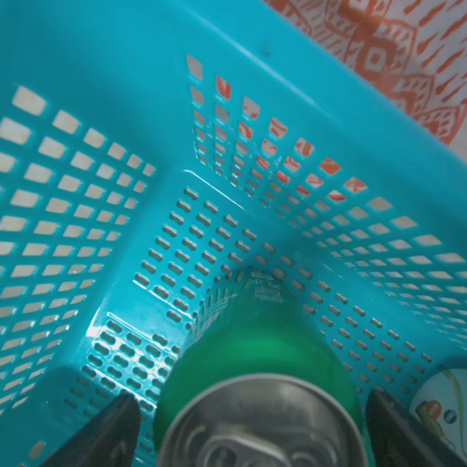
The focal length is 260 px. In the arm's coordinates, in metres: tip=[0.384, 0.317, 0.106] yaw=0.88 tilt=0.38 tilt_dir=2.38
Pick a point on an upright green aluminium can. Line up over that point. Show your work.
Upright green aluminium can: pixel (262, 351)
Going straight down, the gripper lands at: (255, 395)
Gap right in the picture ≈ 0.002 m
Gap up in the picture ≈ 0.025 m
Picture right, in the arm's axes = (cos(yaw), sin(yaw)) = (cos(0.88), sin(0.88)) = (0.637, 0.771)
Picture up, in the arm's axes = (-sin(yaw), cos(yaw)) = (-0.771, 0.637)
Move = gap right · picture right + gap up · picture up = 0.002 · (0.637, 0.771) + 0.025 · (-0.771, 0.637) = (-0.018, 0.017) m
New position = tip + move = (0.384, 0.317) + (-0.018, 0.017) = (0.366, 0.334) m
Distance to move = √((-0.018)² + 0.017²) = 0.025 m
Lined up before moving (within 0.02 m)? 0.025 ≥ 0.02, so no
